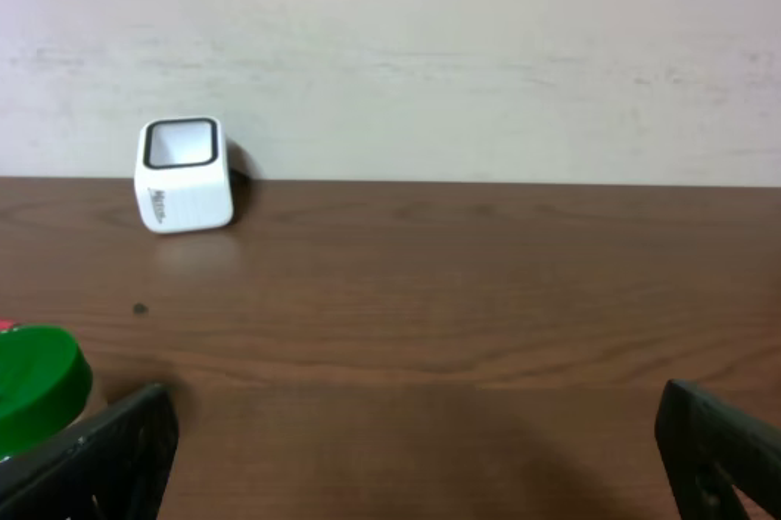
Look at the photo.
Input: Looking down from my wrist, is the green lid off to my left?
Output: Yes.
Input: How far should the end effector advance along its axis to be level with the green lid in centimeters?
Output: 9.5cm.
